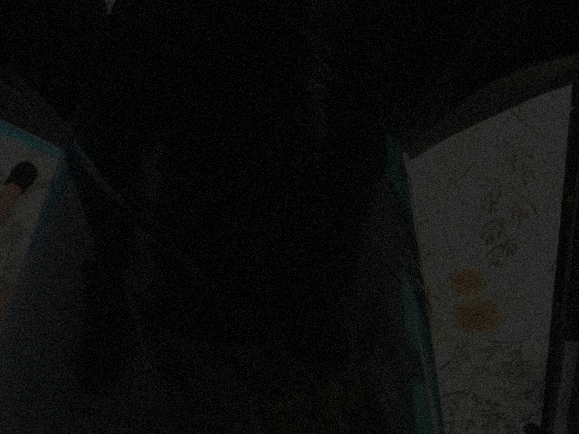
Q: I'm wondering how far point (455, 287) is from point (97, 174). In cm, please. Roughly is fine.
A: 39 centimetres
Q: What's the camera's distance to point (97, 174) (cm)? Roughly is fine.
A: 7 centimetres
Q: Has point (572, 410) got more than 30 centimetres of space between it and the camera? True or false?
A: True
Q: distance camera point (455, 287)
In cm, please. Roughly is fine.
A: 42 centimetres
